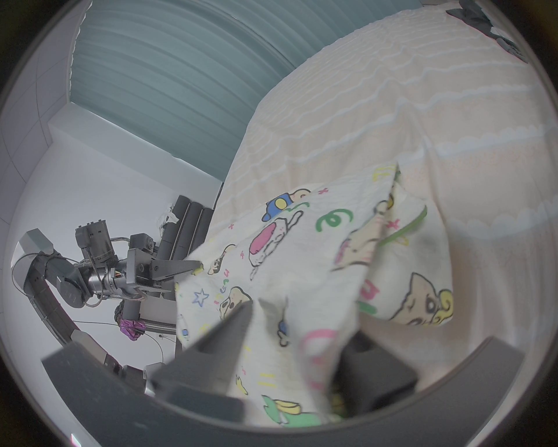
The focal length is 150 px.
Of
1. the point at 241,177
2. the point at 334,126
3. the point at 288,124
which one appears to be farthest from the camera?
the point at 241,177

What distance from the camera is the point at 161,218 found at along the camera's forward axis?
1506 mm

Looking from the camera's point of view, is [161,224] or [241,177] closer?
[241,177]

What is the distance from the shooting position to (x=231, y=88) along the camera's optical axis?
976mm

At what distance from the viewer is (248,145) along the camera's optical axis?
530 mm

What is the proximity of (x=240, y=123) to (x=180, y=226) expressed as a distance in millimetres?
1302

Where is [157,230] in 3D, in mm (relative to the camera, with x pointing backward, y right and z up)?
(-1483, -1448, -83)

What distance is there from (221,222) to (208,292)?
26.9cm

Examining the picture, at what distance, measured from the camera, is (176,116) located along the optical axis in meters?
1.147

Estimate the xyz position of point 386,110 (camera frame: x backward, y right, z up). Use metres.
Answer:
(-0.139, 0.138, 0.145)

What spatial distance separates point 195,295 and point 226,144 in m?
1.731

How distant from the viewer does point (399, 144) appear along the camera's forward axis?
11.7cm

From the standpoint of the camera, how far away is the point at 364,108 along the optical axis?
16.9 cm

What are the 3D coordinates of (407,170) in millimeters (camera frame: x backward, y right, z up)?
(-105, 115, 47)

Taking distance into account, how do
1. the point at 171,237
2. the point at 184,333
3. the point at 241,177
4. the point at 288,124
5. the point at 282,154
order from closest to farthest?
1. the point at 184,333
2. the point at 282,154
3. the point at 288,124
4. the point at 241,177
5. the point at 171,237

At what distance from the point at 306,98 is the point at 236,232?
1.307 ft

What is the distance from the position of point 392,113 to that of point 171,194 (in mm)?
2075

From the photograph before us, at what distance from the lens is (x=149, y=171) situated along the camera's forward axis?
1380mm

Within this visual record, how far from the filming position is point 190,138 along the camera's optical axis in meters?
1.398

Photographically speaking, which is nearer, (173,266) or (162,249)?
(173,266)

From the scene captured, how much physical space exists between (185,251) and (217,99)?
1580mm

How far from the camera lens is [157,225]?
1.491 metres

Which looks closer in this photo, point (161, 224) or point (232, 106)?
point (232, 106)
